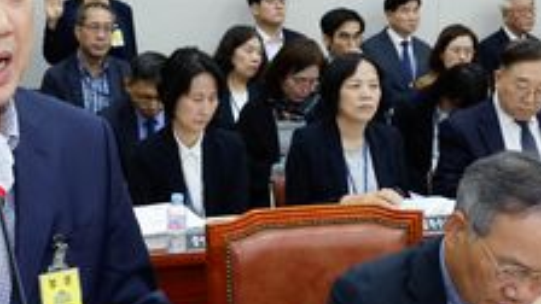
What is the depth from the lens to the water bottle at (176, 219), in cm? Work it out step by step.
Edge pixels: (177, 193), (177, 252)
Physical span across the view ≈ 18.1 cm
Span in the image = 252 - 193 = 59 px
Focal length ≈ 1110 px
Depth = focal length × physical span / span in the image = 1110 × 18.1 / 59 = 340.5 cm
